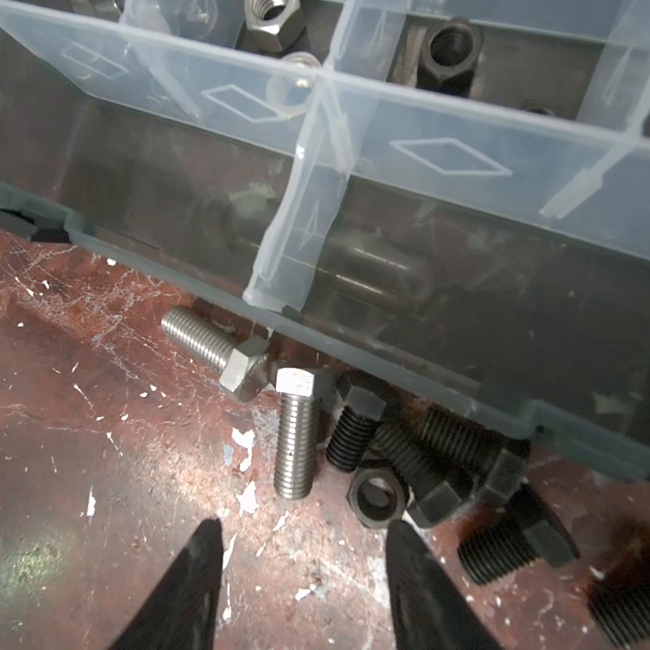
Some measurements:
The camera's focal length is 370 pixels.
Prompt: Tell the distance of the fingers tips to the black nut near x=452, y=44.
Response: Approximately 6.5 in.

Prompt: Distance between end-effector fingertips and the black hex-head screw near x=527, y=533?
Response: Around 3.0 in to the black hex-head screw near x=527, y=533.

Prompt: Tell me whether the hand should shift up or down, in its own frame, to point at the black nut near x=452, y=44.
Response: For pointing at the black nut near x=452, y=44, the required vertical shift in gripper coordinates is up.

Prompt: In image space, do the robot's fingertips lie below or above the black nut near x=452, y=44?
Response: In the picture, the robot's fingertips are below the black nut near x=452, y=44.

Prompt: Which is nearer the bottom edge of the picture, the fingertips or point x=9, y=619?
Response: Point x=9, y=619 is nearer the bottom of the picture than the fingertips.

